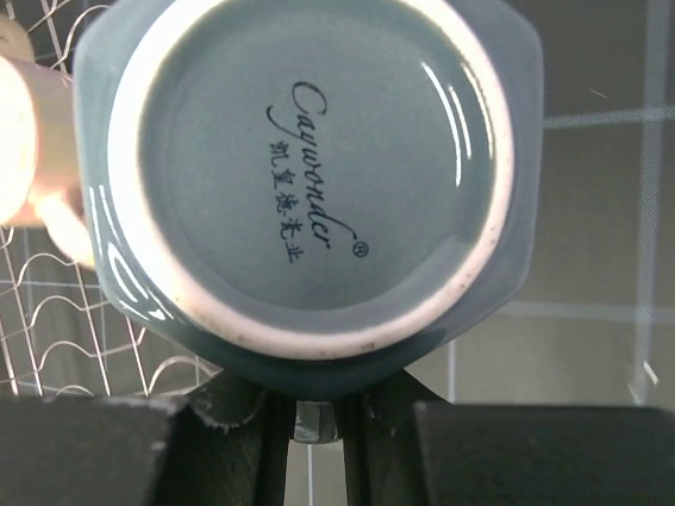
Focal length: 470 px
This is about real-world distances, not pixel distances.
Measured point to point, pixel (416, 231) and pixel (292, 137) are 1.0 in apart.
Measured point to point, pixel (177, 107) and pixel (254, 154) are 0.5 in apart.
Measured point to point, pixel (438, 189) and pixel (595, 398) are 9.9 in apart.
